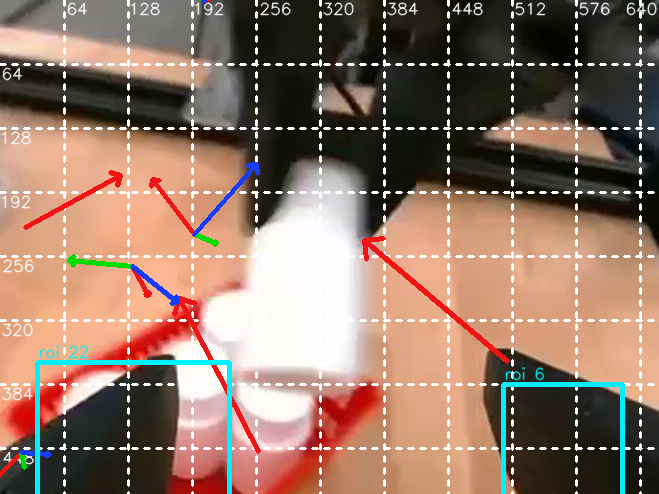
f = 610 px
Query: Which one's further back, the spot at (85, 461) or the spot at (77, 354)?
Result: the spot at (77, 354)
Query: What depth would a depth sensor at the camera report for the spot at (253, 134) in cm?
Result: 18.7 cm
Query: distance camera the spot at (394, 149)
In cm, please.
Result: 20.5 cm
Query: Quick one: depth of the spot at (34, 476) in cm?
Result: 6.1 cm
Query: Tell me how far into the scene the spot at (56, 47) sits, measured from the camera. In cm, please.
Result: 67.2 cm
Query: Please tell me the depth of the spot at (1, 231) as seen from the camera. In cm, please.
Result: 43.4 cm
